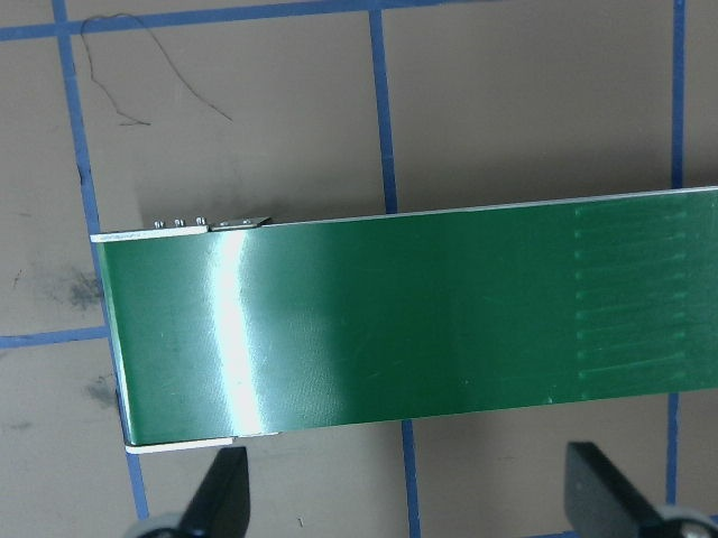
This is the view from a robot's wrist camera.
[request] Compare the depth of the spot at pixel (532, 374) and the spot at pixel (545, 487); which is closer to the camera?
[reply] The spot at pixel (532, 374)
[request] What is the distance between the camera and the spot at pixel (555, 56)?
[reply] About 16.4in
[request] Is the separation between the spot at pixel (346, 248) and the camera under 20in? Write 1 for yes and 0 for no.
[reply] 1
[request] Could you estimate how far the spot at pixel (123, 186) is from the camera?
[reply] About 16.4in
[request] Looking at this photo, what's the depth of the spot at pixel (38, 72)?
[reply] About 15.8in
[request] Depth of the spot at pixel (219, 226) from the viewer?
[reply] About 14.4in
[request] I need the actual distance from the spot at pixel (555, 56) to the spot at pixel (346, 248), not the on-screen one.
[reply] About 9.2in
